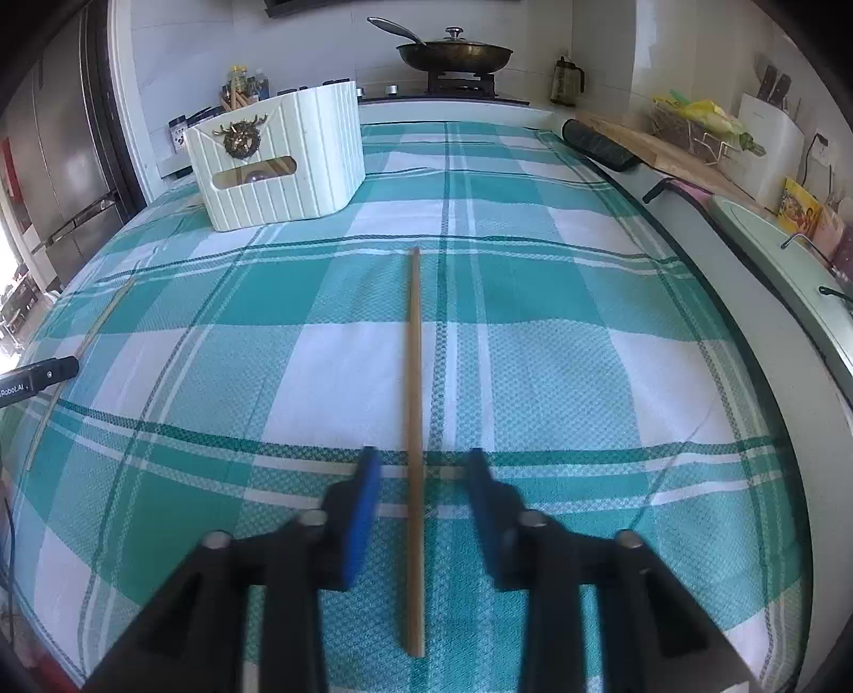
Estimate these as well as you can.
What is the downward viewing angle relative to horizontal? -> roughly 49 deg
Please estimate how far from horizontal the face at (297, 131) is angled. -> roughly 90 deg
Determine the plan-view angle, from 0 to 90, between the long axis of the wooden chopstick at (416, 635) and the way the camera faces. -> roughly 0 deg
